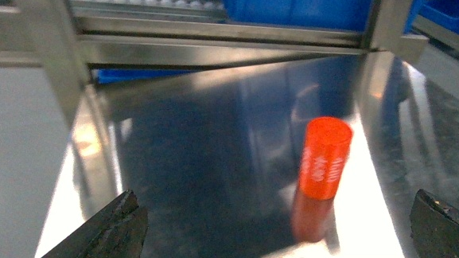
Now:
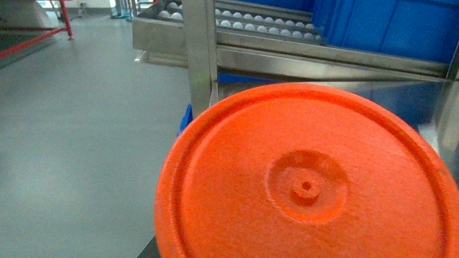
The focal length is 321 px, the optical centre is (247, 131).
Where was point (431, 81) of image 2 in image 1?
[347, 54]
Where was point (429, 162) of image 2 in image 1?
moved
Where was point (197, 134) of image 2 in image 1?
moved
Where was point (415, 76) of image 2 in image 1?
[330, 49]
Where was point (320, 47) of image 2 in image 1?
[218, 25]
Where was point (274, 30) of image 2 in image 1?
[167, 2]
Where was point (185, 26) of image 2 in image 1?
[23, 11]
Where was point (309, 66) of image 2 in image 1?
[207, 50]
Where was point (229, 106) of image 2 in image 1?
moved
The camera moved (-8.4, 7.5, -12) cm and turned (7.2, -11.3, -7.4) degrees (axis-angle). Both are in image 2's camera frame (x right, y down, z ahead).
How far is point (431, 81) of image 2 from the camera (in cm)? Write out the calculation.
Same point in image 1: (347, 54)
Lens distortion: small
Without the rotation = (347, 54) rotated by (-7.2, 11.3, 7.4) degrees = (426, 109)
Parallax in y = 109 - 81 = 28 px
Pixels from centre = 109 - 131 = -22 px
Depth = (focal length · move down - pixels from centre · move ahead) / parallax = (321 · 7.5 - (-22) · (-12)) / 28 = (2407.5 - 264) / 28 = 2143.5 / 28 = 76.6 cm
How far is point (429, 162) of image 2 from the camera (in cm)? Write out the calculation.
Same point in image 1: it moved, so can't triangulate
Depth by eye ≈ 6.7 cm
